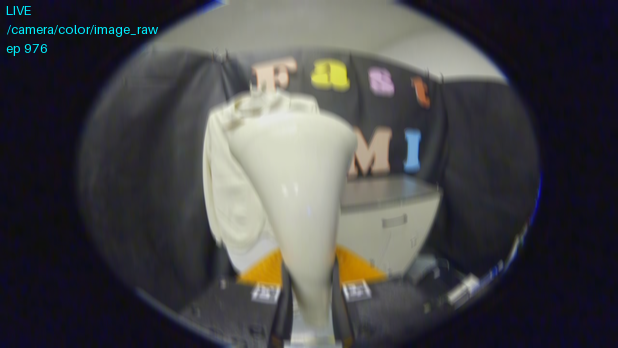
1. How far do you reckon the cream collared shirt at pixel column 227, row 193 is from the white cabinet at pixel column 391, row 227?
~60.8 cm
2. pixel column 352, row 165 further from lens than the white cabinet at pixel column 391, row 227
Yep
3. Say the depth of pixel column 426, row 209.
~53.0 cm
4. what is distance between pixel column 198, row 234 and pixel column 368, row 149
~103.3 cm
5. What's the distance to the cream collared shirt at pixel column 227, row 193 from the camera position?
~47.6 cm
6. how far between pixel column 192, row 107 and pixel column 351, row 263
~86.3 cm
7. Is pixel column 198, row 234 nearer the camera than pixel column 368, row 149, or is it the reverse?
Pixel column 198, row 234
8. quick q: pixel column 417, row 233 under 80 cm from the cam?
Yep
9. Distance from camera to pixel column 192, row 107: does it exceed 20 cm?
Yep
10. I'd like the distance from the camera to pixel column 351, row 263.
~9.9 cm
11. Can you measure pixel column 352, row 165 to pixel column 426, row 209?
~50.1 cm
